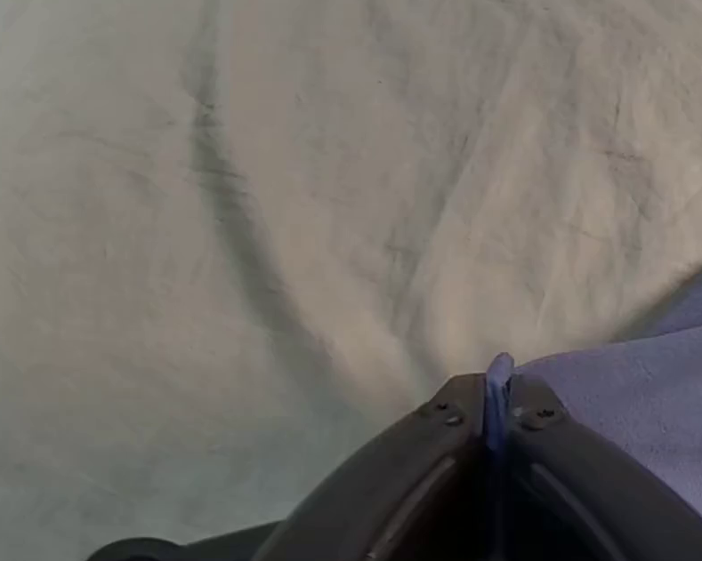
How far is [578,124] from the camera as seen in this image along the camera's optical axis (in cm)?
18.9

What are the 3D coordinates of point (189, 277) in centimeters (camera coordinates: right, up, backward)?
(-6.6, -0.1, -20.5)

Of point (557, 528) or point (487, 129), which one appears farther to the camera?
point (487, 129)

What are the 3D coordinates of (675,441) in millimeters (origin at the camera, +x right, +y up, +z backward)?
(96, -57, -134)

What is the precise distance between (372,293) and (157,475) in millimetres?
107

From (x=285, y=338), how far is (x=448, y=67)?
141 mm

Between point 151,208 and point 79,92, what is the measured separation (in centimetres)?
11.7

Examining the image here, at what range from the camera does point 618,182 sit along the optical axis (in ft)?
0.574

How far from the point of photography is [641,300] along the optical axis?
15.8cm

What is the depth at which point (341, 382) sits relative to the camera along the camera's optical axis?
174 mm

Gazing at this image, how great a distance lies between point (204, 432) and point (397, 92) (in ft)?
0.532

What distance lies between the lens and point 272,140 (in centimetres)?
22.2

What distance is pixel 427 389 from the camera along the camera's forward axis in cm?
16.6

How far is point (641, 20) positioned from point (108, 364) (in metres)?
0.298

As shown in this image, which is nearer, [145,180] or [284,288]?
[284,288]

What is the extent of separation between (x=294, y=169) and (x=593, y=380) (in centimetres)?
14.3

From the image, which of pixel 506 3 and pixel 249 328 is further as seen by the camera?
pixel 506 3

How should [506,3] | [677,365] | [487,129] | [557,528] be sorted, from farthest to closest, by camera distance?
[506,3] → [487,129] → [677,365] → [557,528]

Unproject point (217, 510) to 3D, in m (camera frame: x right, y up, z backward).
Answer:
(-0.050, -0.081, -0.169)

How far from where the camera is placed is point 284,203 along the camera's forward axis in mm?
207

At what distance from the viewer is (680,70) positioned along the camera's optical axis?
0.610 feet

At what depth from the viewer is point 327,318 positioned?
184mm

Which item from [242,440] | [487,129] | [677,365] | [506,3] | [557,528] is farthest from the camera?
[506,3]
